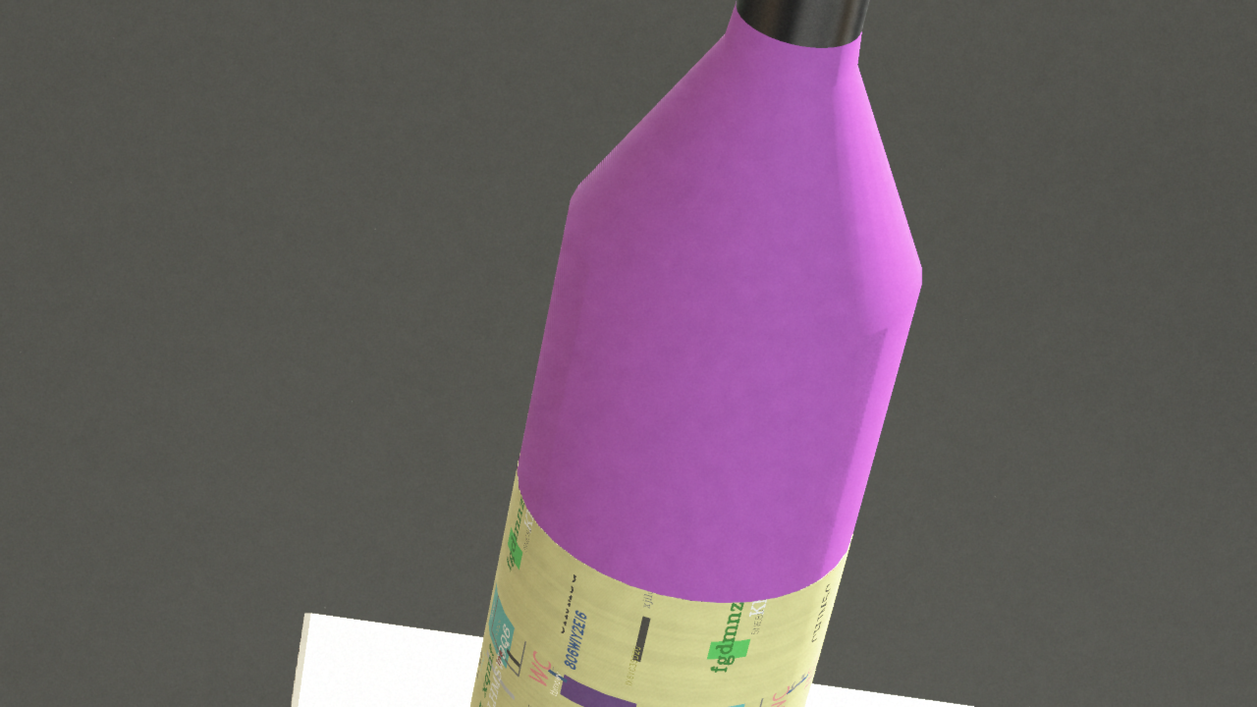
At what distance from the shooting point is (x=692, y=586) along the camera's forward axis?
0.76 m

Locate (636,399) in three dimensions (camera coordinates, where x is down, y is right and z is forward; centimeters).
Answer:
(1.1, 0.2, 73.3)

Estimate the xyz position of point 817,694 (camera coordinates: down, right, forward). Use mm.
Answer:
(109, 60, 985)

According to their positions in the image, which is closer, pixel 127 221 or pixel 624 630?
pixel 624 630

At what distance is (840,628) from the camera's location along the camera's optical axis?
7.623 ft

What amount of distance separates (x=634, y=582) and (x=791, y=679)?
0.194 ft

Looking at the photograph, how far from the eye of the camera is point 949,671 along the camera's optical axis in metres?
2.31

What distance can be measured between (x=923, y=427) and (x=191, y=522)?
638 mm

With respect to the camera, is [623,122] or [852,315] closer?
[852,315]

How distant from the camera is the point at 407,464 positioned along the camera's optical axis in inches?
94.36

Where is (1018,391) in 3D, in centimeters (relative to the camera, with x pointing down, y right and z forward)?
(3.2, 33.4, 264.2)

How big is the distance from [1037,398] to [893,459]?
7.19 inches

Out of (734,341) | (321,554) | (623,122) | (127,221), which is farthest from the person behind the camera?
(623,122)

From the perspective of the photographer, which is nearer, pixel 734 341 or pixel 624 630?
pixel 734 341

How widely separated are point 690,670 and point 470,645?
21.3 centimetres

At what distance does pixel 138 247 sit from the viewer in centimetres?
258.1

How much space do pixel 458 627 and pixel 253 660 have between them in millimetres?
157

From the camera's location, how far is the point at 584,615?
0.77 metres

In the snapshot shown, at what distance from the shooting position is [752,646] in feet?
2.53

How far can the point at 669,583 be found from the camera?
2.480 feet

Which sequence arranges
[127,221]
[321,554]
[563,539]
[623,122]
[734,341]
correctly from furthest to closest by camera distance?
1. [623,122]
2. [127,221]
3. [321,554]
4. [563,539]
5. [734,341]

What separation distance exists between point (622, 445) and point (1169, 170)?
2351mm

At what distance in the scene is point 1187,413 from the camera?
2661mm
